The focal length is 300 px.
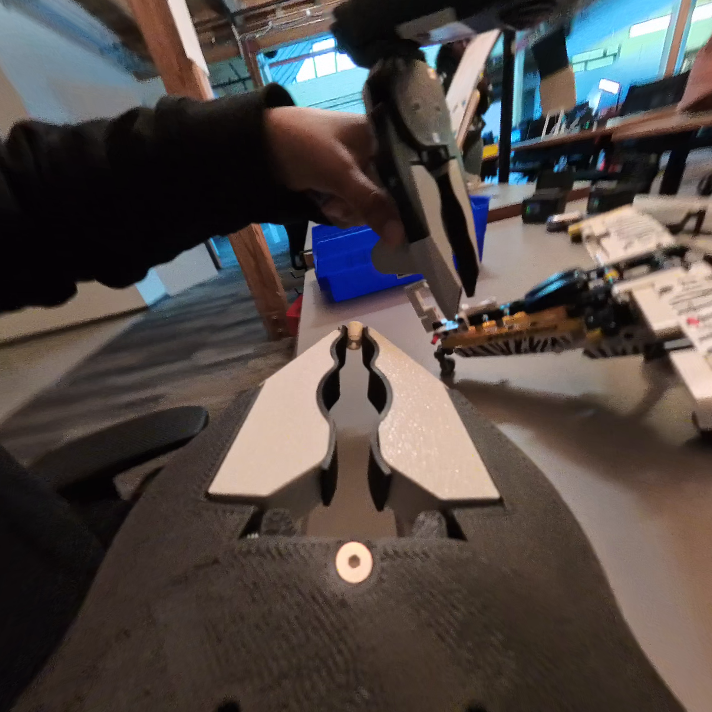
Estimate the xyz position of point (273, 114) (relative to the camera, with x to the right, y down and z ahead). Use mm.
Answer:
(-57, -166, 206)

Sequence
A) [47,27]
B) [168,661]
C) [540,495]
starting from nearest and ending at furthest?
[168,661], [540,495], [47,27]

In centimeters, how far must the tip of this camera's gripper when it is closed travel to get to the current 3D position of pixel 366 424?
12.2

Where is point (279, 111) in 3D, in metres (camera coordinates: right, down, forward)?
(-0.053, -0.168, 0.206)

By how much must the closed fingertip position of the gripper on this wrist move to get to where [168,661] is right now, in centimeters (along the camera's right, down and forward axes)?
(-2.5, 5.5, -11.3)

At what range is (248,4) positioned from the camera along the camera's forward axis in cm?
432.4

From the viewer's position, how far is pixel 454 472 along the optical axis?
6.9 centimetres

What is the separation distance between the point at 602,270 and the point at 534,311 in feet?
0.154

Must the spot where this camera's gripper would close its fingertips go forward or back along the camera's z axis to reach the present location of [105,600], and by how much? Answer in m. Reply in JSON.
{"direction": "back", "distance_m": 0.104}

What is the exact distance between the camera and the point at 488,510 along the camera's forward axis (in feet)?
0.202

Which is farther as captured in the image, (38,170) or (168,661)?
(38,170)

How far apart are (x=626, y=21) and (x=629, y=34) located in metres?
0.184

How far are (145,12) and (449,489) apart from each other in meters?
2.158

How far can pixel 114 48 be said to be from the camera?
3.828m

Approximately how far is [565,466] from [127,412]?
212.4cm

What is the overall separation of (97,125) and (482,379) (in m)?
0.365

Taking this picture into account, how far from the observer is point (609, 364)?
0.250 m

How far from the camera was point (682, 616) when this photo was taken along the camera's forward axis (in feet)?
0.399

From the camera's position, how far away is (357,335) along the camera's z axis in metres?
0.139

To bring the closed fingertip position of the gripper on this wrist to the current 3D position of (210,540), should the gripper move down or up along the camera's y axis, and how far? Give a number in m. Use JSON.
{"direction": "down", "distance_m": 0.049}

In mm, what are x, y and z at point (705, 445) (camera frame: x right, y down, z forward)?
(207, 53, 177)

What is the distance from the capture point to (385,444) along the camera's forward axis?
0.248 feet

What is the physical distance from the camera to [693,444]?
17.9cm

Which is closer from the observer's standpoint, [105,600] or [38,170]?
[105,600]

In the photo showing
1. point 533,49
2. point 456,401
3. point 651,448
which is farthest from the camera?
point 533,49

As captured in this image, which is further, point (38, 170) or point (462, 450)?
point (38, 170)

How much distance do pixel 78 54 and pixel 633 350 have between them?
5757 mm
